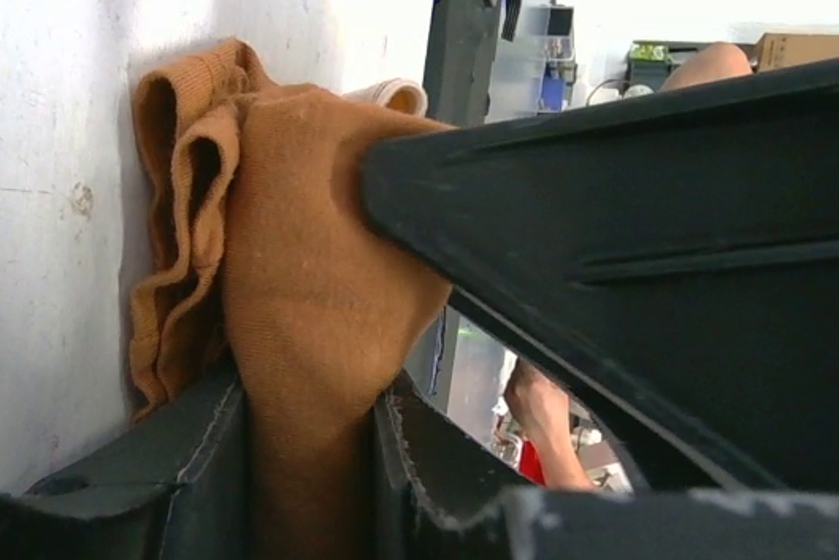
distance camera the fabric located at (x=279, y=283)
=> I'd estimate 10.7 centimetres.
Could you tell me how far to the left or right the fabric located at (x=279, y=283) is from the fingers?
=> For the fabric located at (x=279, y=283): 0.4 centimetres to the left.
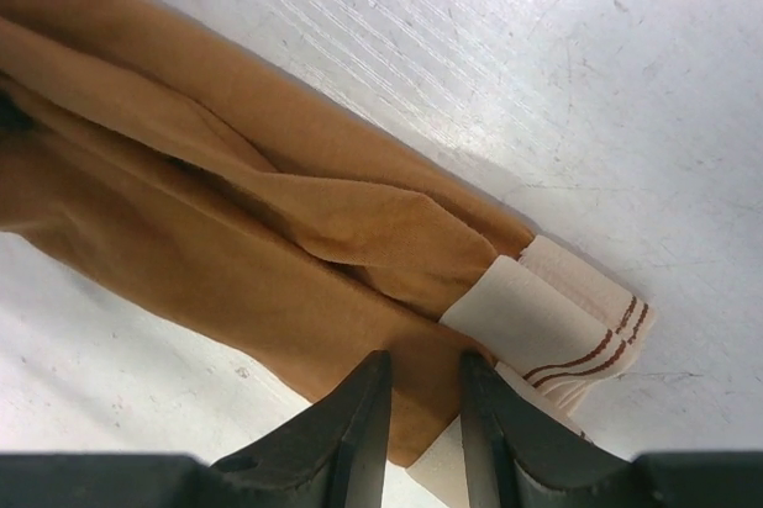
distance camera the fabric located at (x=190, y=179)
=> I'd estimate 15.1 centimetres.
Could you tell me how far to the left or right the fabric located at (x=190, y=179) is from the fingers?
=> For the fabric located at (x=190, y=179): 6.6 centimetres to the left.
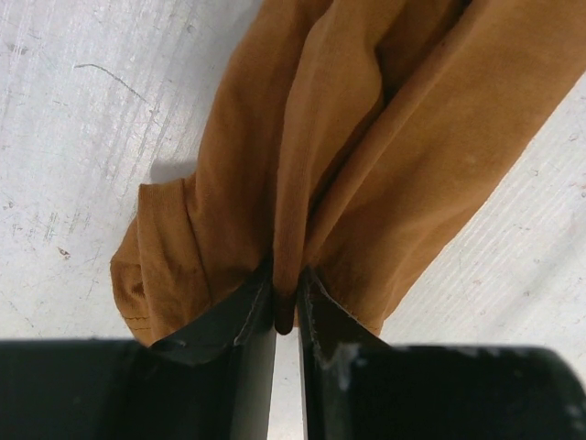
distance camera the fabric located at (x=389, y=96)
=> I'd estimate 11.4 centimetres.
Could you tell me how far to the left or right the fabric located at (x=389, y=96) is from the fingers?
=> For the fabric located at (x=389, y=96): 3.1 centimetres to the right.
